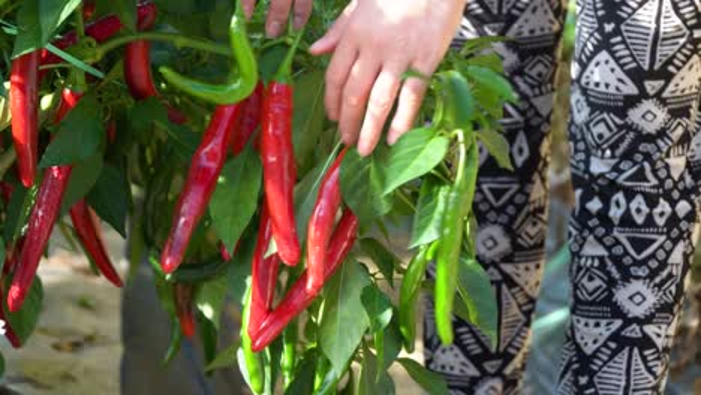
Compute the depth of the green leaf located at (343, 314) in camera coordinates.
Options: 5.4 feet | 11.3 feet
5.4 feet
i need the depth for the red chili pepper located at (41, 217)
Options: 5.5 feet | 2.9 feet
5.5 feet
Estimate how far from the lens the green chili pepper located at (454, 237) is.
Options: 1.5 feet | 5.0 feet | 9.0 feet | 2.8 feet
5.0 feet
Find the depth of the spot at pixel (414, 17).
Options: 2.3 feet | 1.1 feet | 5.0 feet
5.0 feet
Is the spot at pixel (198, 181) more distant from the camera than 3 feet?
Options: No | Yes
Yes
